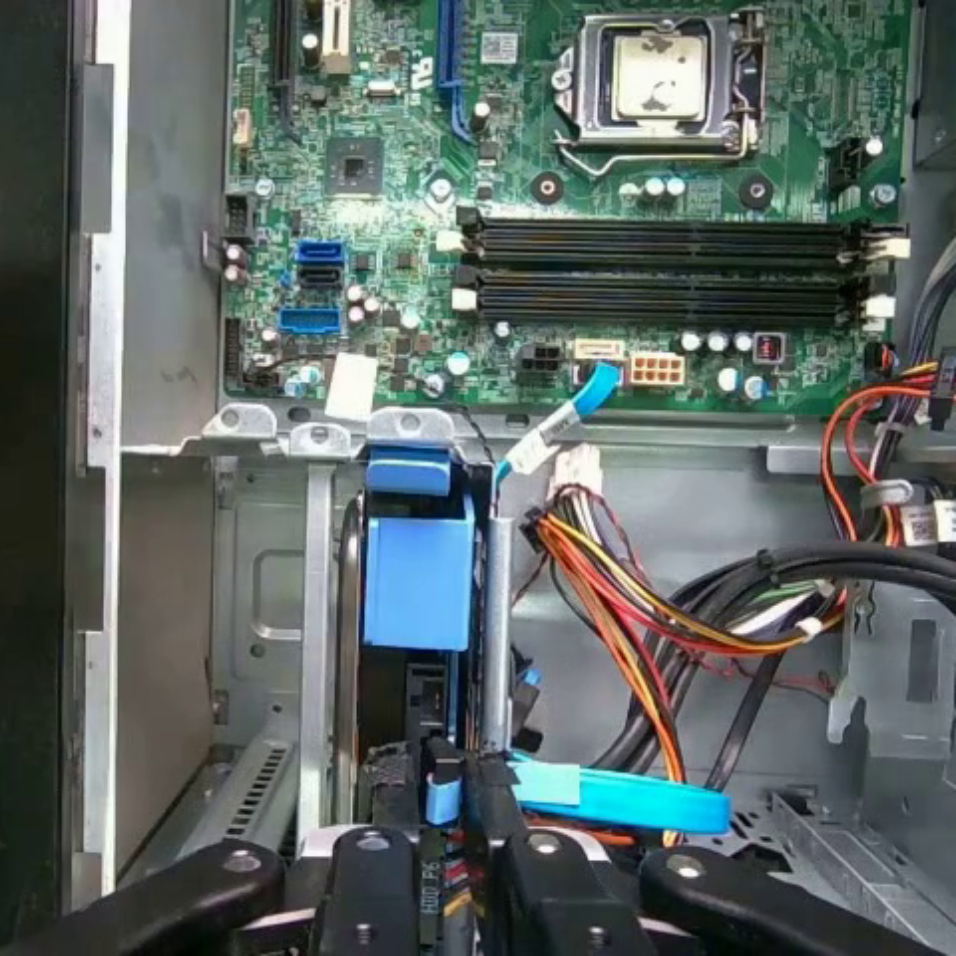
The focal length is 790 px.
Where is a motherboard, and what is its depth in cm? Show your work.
Position in the image: (494, 198)
Edges: (226, 207), (899, 207)
Size in the image = 899 − 226 = 673 px
True size ≈ 25.1 cm
Depth = focal length × true size / size in the image = 790 × 25.1 / 673 = 29.5 cm
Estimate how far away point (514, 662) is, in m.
0.31
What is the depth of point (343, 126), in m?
0.30
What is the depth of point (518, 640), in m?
0.32
